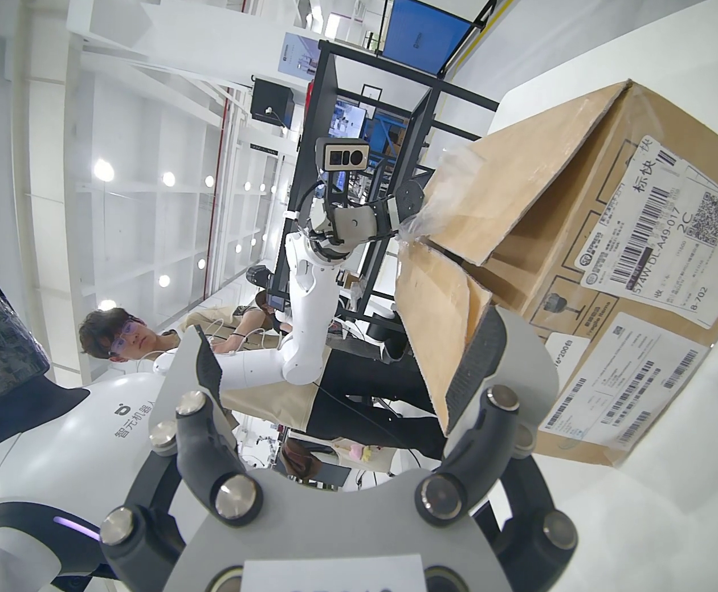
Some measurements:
For the labels at pixel <651, 224> and point <481, 394>, whose distance to the camera is larger? the labels at pixel <651, 224>
For the box at pixel <565, 184> and point <374, 232>, whose distance to the camera is larger? point <374, 232>
For point <359, 151> and point <574, 239>, whose distance to the camera is larger? point <359, 151>
For point <564, 322> and point <373, 370>, whose distance to the camera is larger? point <373, 370>
